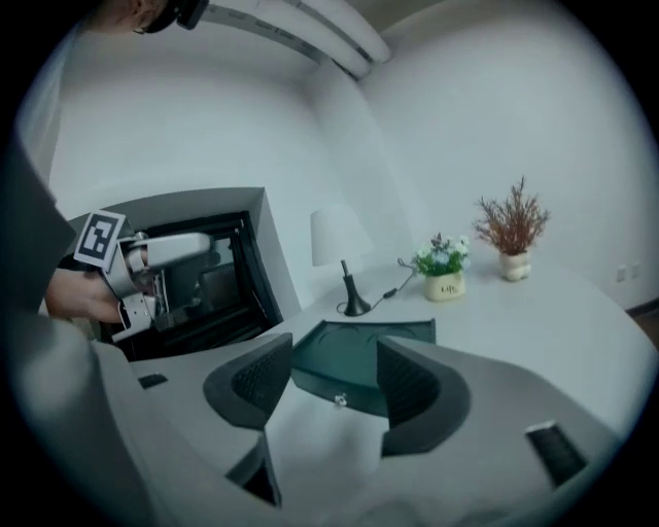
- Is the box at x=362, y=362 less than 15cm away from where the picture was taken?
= No
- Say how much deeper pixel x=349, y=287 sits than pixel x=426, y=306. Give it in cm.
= 11.4
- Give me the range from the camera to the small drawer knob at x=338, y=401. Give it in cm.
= 17.0
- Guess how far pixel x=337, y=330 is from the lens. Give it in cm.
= 30.5
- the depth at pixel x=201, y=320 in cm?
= 104.9
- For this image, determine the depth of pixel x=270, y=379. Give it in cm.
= 6.7
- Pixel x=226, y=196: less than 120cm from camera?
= Yes
